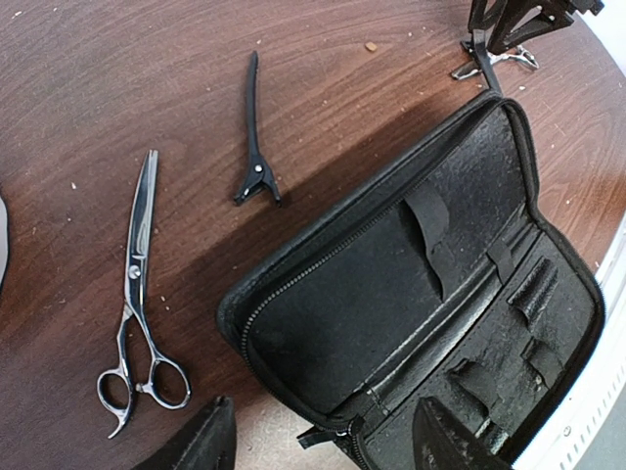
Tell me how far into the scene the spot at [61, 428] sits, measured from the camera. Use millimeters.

134 mm

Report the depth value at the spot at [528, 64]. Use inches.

10.6 in

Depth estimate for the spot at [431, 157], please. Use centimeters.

15.3 cm

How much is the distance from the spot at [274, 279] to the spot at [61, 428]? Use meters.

0.169 m

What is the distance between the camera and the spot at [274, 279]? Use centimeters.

12.6 cm

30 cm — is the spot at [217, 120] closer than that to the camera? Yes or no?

yes

